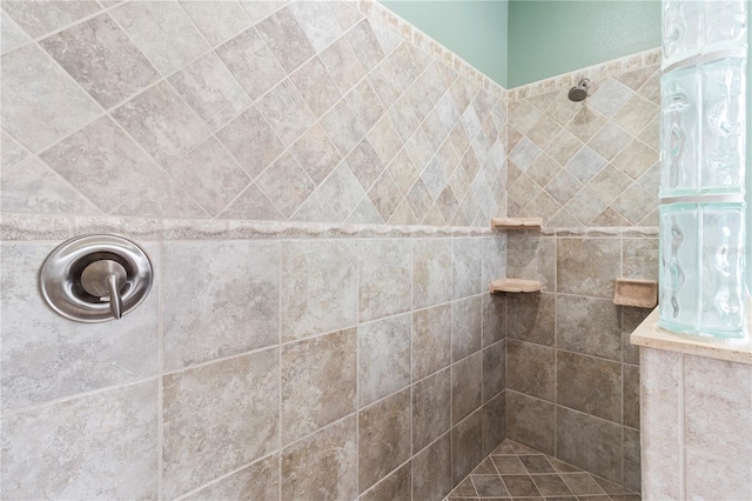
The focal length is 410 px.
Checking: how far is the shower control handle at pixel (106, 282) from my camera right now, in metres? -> around 0.679 m
